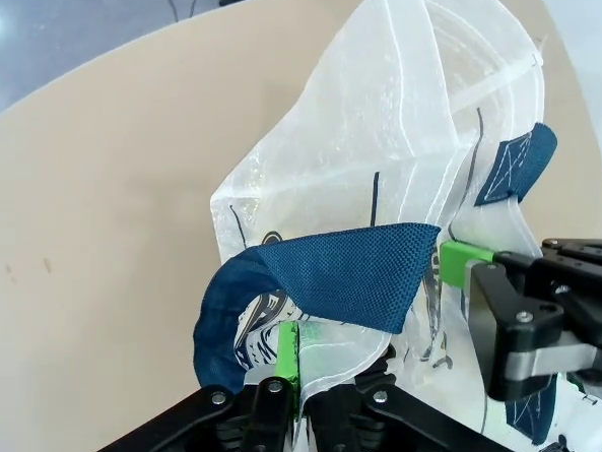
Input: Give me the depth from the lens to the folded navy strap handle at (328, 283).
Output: Roughly 13.1 centimeters
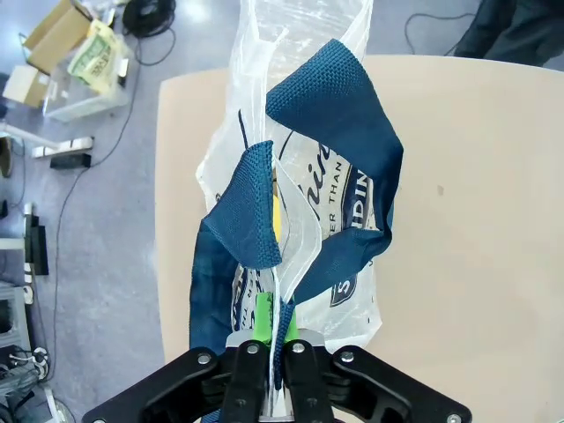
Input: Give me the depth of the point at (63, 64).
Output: Roughly 138.4 centimeters
